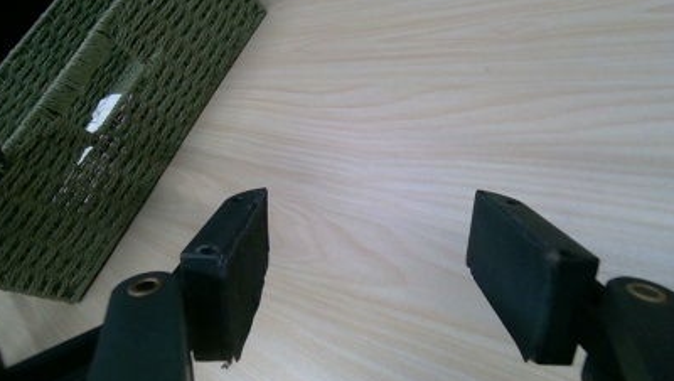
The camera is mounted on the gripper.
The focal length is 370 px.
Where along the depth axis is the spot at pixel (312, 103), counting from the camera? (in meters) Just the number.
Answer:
0.317
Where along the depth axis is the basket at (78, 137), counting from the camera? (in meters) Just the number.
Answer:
0.320
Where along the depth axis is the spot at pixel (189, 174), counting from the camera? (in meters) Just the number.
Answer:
0.361
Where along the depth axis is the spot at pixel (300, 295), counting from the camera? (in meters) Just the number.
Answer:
0.237
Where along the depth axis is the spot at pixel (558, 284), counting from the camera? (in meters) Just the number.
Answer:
0.067
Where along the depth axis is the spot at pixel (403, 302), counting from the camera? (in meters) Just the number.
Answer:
0.202
